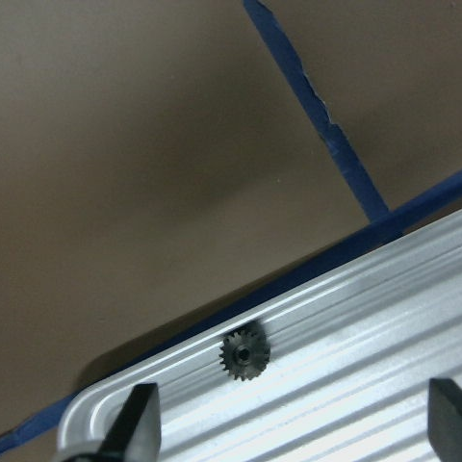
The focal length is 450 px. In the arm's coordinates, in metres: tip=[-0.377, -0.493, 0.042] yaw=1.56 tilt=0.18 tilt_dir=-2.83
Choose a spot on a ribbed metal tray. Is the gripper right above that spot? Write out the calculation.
Ribbed metal tray: pixel (458, 300)
Going straight down, the gripper lands at: (289, 362)
Gap right in the picture ≈ 0.076 m
Gap up in the picture ≈ 0.027 m
Picture right, in the arm's axes = (cos(yaw), sin(yaw)) = (cos(1.56), sin(1.56)) = (0.011, 1.000)
Picture up, in the arm's axes = (-sin(yaw), cos(yaw)) = (-1.000, 0.011)
Move = gap right · picture right + gap up · picture up = 0.076 · (0.011, 1.000) + 0.027 · (-1.000, 0.011) = (-0.026, 0.076) m
Target = tip + move = (-0.377, -0.493) + (-0.026, 0.076) = (-0.403, -0.417) m
Length of the move = √((-0.026)² + 0.076²) = 0.080 m
Lined up (within 0.02 m)? 0.080 ≥ 0.02, so no
